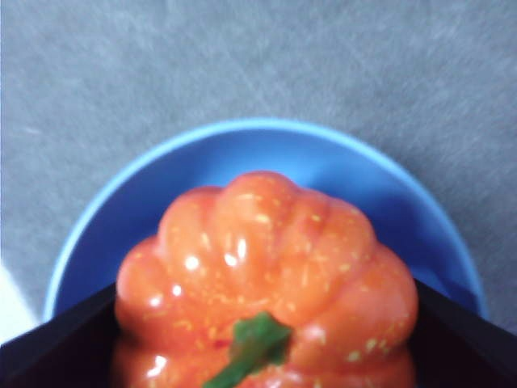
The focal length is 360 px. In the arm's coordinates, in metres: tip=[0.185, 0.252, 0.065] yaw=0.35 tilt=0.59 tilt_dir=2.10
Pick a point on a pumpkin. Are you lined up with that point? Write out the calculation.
Pumpkin: at (266, 276)
Spot straight below the gripper: (267, 280)
Offset right in the image ≈ 0.004 m
Offset up in the image ≈ 0.003 m
Image right, in the arm's axes = (cos(yaw), sin(yaw)) = (cos(0.35), sin(0.35)) = (0.939, 0.343)
Image up, in the arm's axes = (-sin(yaw), cos(yaw)) = (-0.343, 0.939)
Move = offset right · image right + offset up · image up = 0.004 · (0.939, 0.343) + 0.003 · (-0.343, 0.939) = (0.003, 0.004) m
Target = tip + move = (0.185, 0.252) + (0.003, 0.004) = (0.188, 0.256) m
Distance to move = √(0.003² + 0.004²) = 0.005 m
Lined up (within 0.02 m)? 0.005 < 0.02, so yes
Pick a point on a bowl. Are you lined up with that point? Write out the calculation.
Bowl: at (122, 209)
Spot straight below the gripper: (267, 280)
Offset right in the image ≈ -0.051 m
Offset up in the image ≈ 0.024 m
Image right, in the arm's axes = (cos(yaw), sin(yaw)) = (cos(0.35), sin(0.35)) = (0.939, 0.343)
Image up, in the arm's axes = (-sin(yaw), cos(yaw)) = (-0.343, 0.939)
Move = offset right · image right + offset up · image up = -0.051 · (0.939, 0.343) + 0.024 · (-0.343, 0.939) = (-0.056, 0.005) m
Target = tip + move = (0.185, 0.252) + (-0.056, 0.005) = (0.129, 0.257) m
Distance to move = √((-0.056)² + 0.005²) = 0.056 m
Lined up (within 0.02 m)? 0.056 ≥ 0.02, so no
